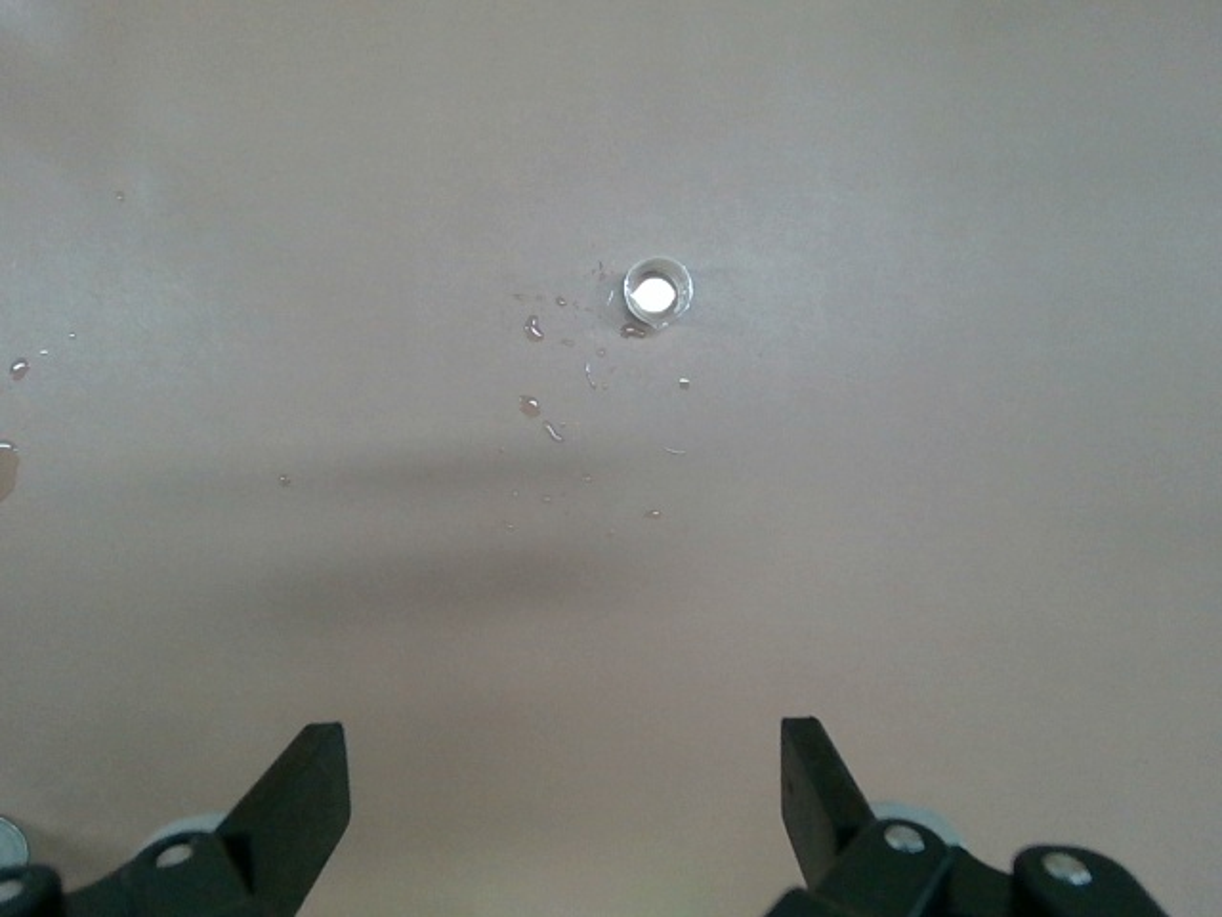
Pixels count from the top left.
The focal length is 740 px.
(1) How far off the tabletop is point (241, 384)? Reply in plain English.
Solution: Its height is 0 mm.
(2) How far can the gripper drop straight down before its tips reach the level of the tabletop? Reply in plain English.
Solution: The drop is 462 mm.
